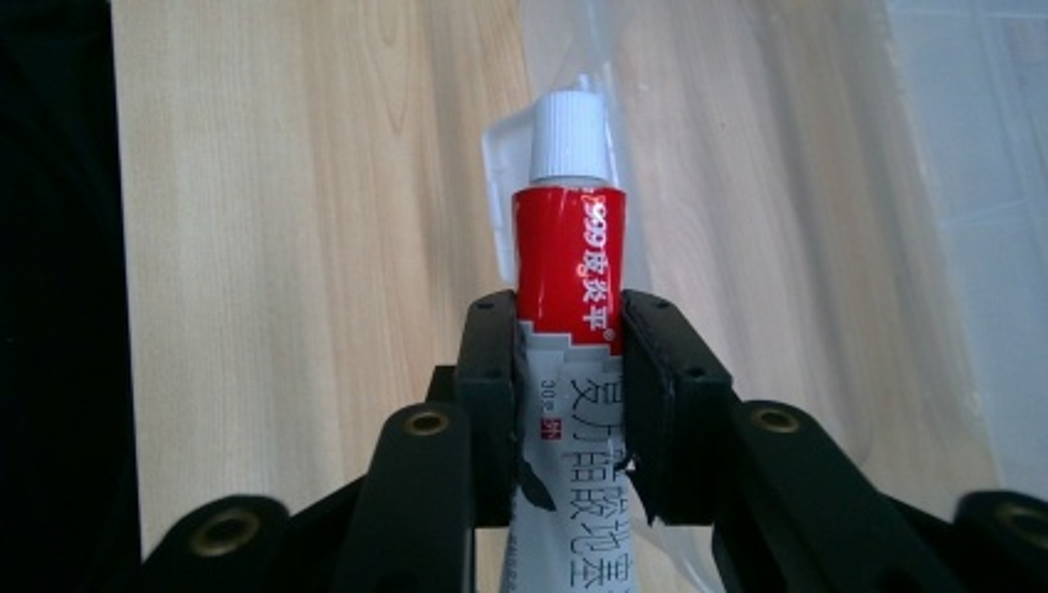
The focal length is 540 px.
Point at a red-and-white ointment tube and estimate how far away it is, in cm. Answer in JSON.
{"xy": [569, 549], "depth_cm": 8.6}
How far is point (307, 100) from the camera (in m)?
0.266
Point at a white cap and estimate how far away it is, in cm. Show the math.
Pixel: (569, 117)
Edge pixels: (535, 135), (604, 135)
Span in the image = 604 - 535 = 69 px
Actual span ~ 1.2 cm
Distance from the camera = focal length * actual span / span in the image = 540 * 1.2 / 69 = 9.4 cm
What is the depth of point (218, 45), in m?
0.261
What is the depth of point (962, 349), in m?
0.329
